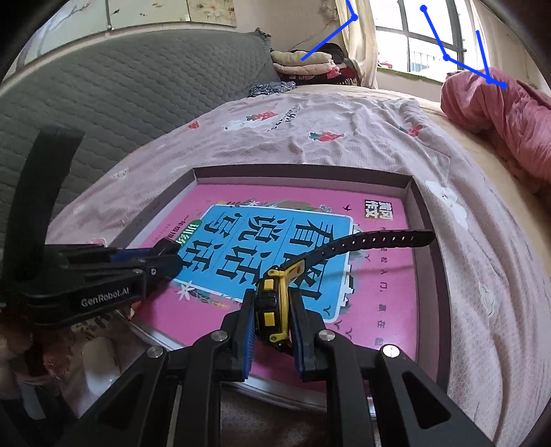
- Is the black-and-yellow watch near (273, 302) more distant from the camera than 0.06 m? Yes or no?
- yes
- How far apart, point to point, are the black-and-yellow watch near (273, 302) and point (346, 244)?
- roughly 0.067 m
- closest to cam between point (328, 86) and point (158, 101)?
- point (158, 101)
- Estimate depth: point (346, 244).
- roughly 0.135 m
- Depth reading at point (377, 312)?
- roughly 0.127 m
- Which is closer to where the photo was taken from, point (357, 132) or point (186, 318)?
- point (186, 318)
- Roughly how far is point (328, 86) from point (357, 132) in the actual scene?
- roughly 1.183 m
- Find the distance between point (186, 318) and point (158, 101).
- roughly 0.882 m
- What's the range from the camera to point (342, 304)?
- roughly 0.137 m
